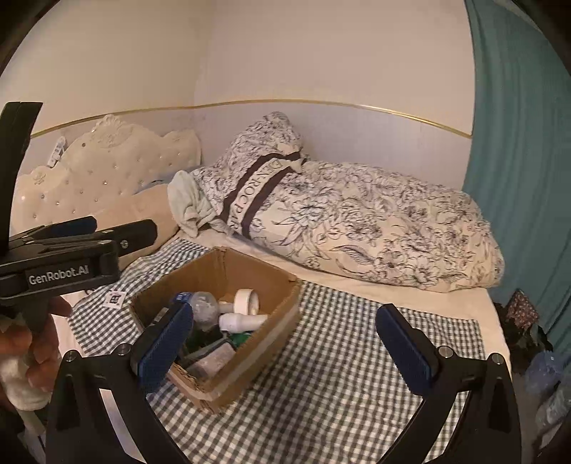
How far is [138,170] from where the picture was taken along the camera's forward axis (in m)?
1.205

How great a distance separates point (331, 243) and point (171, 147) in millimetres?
1457

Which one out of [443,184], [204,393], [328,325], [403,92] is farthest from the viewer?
[443,184]

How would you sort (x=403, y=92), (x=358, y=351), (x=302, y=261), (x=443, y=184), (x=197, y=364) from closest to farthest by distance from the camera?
(x=197, y=364)
(x=358, y=351)
(x=302, y=261)
(x=403, y=92)
(x=443, y=184)

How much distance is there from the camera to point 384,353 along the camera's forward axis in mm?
419

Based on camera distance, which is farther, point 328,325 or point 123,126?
point 123,126

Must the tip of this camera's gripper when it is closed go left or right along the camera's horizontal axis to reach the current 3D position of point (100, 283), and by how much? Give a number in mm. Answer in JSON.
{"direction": "left", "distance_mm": 85}

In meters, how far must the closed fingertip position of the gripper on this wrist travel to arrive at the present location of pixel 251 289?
0.366

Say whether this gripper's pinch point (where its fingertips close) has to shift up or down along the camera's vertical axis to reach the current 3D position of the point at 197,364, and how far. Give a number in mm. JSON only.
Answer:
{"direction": "down", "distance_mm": 181}

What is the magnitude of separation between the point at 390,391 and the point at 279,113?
1.280m

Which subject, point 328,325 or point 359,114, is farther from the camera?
point 359,114

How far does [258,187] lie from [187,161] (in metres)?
1.226

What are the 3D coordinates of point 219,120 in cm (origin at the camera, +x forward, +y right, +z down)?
(151.0, -51.9, -94.6)

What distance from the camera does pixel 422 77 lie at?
0.802 metres

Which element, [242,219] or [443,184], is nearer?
[242,219]

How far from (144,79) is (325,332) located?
6.168 ft

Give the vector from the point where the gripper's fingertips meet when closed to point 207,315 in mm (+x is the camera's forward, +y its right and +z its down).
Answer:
(265, -154, 111)

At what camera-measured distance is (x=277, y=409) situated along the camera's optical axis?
0.309m

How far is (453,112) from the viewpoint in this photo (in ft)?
2.645

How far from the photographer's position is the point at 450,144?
0.901 m

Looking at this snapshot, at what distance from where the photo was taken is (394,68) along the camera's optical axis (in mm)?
856

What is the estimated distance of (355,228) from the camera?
644mm

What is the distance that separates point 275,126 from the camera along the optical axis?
101.8 centimetres

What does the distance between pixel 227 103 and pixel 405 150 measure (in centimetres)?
130.2

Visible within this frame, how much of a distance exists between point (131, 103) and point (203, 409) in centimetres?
174.7

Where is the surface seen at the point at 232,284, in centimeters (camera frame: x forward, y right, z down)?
(54.5, -13.4, 11.3)

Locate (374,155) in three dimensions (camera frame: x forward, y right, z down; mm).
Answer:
(1154, 522, -493)
